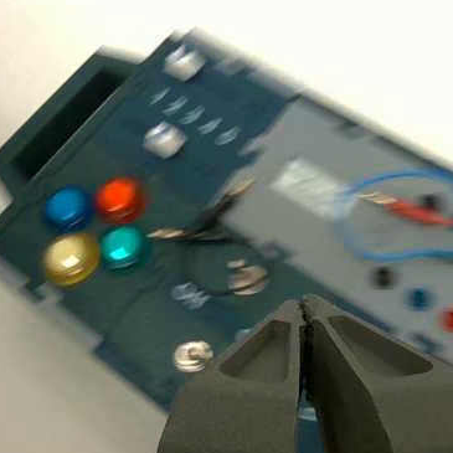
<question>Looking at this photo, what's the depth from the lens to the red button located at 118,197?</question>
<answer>Around 332 mm</answer>
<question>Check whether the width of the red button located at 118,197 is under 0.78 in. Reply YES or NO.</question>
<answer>NO</answer>
